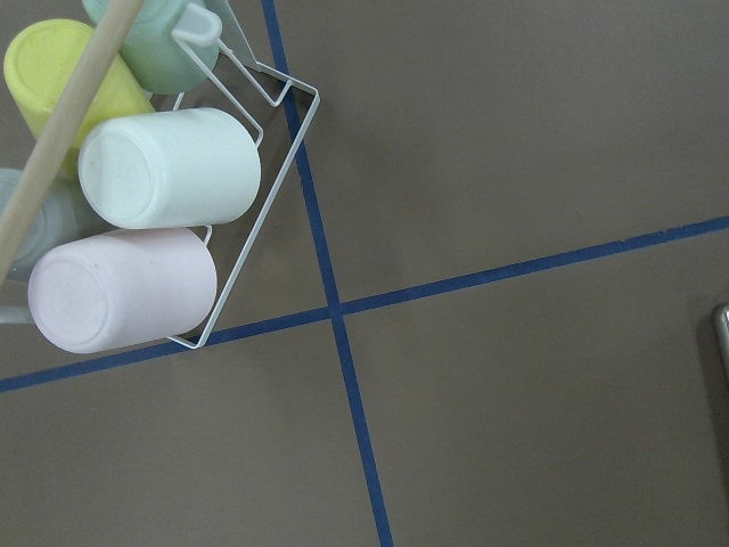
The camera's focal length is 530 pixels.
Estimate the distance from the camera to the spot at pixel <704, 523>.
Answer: 15.9 inches
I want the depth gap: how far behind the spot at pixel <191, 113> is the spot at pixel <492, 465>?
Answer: 4.0 inches
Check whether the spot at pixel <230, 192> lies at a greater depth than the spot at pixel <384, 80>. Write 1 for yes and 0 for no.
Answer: 0
